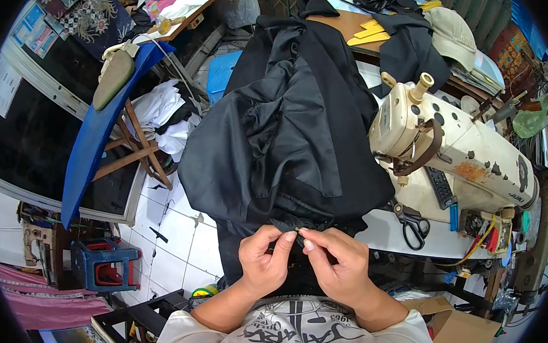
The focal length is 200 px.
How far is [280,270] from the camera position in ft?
0.745

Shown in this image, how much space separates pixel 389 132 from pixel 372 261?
91.2 centimetres

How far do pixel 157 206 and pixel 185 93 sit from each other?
33.45 inches

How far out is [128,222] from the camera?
3.969 feet

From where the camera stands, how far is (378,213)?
0.349m

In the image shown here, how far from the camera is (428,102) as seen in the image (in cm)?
16.2

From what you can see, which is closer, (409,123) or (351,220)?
(409,123)

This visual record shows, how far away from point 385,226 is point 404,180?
0.494 ft

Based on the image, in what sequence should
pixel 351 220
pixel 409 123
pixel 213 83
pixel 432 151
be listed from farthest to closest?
pixel 213 83 > pixel 351 220 > pixel 409 123 > pixel 432 151

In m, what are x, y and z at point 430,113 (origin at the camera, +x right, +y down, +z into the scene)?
(0.177, -0.064, 0.159)

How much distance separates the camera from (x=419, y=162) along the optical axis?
15.1 centimetres

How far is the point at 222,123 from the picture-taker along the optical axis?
0.274 meters

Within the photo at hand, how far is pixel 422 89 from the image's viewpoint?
0.468ft

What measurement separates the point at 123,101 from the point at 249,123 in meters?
0.737

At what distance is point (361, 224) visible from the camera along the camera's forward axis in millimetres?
331

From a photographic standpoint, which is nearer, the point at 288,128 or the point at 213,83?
the point at 288,128

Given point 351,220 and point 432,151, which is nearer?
point 432,151

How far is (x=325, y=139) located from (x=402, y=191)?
0.694 feet

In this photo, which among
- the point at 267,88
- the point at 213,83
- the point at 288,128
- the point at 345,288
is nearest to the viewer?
the point at 345,288

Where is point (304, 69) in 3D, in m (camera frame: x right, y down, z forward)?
(0.060, -0.202, 0.345)

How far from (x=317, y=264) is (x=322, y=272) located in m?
0.013

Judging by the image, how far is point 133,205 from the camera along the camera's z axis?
126.4 centimetres

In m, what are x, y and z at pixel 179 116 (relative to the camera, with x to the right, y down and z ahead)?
(-0.526, -0.306, 0.965)
